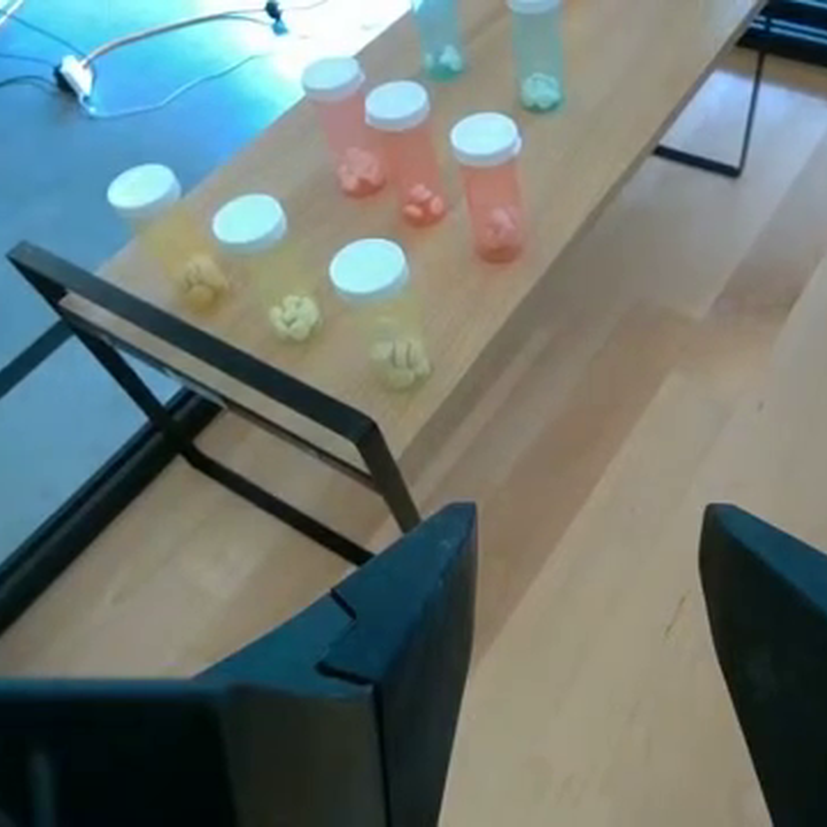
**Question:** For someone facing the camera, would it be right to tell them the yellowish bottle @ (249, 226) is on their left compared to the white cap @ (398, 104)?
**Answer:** no

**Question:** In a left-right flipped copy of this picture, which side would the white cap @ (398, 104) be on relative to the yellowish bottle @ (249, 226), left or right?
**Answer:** left

